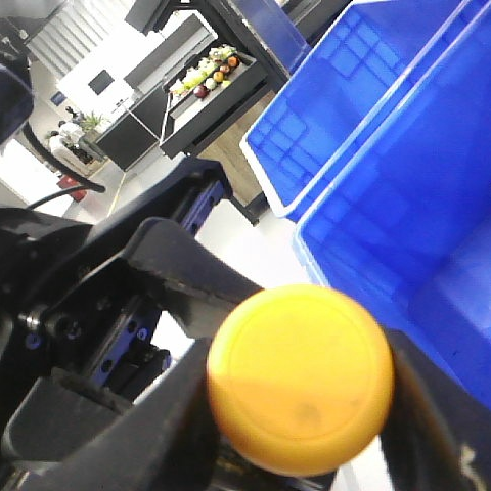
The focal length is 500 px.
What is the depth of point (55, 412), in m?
0.134
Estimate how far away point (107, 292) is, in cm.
17.0
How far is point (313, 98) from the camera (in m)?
0.913
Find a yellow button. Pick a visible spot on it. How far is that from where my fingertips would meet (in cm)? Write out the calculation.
Where the fingertips would meet: pixel (302, 371), depth ~ 11.7 cm
Yellow button: pixel (301, 380), depth ~ 9.4 cm
Ahead = object depth - fingertip depth = 9.4 - 11.7 = -2.3 cm
Right of the fingertips ~ -0.1 cm
Down from the fingertips ~ -0.5 cm
Distance = sqrt(ahead**2 + right**2 + down**2) = sqrt((-2.3)**2 + (-0.1)**2 + (-0.5)**2) = 2.4 cm
